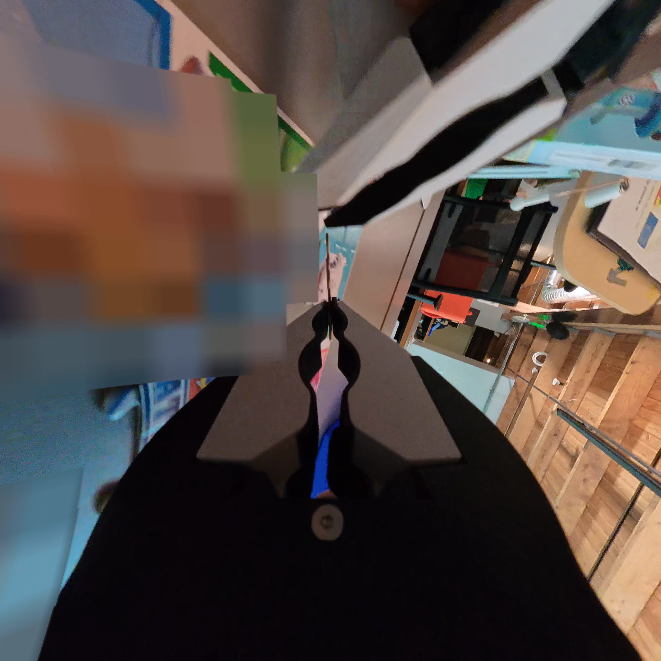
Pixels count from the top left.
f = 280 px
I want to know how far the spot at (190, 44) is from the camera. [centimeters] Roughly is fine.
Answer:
Estimated at 7 centimeters.
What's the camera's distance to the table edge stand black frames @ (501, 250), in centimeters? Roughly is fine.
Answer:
It's roughly 122 centimeters from the lens.
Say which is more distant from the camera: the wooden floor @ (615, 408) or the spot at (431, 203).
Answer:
Looks like the wooden floor @ (615, 408).
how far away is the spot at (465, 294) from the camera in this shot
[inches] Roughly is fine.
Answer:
I'd say 50 inches.
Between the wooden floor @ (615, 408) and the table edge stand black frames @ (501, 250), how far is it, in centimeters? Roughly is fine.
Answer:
Estimated: 393 centimeters.
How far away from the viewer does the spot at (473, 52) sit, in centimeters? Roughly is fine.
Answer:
6 centimeters or so.
